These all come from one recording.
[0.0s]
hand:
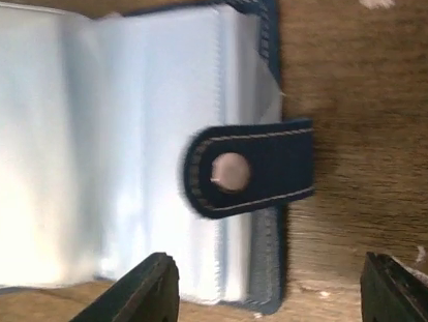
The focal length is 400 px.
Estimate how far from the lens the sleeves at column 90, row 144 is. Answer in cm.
13.8 centimetres

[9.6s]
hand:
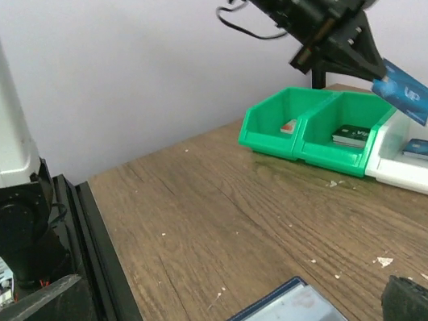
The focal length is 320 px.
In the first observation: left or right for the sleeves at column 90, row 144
Left

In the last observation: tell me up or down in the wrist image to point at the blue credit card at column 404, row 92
Up

